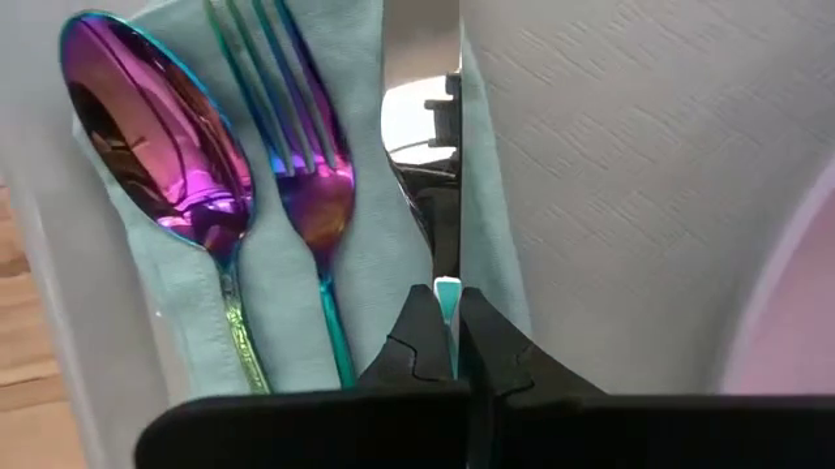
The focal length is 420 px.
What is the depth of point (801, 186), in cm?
10.7
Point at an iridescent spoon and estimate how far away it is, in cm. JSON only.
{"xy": [154, 124], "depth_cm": 11.4}
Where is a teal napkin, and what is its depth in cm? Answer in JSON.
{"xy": [384, 262], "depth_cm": 13.2}
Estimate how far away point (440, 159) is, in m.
0.104
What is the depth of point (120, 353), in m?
0.150
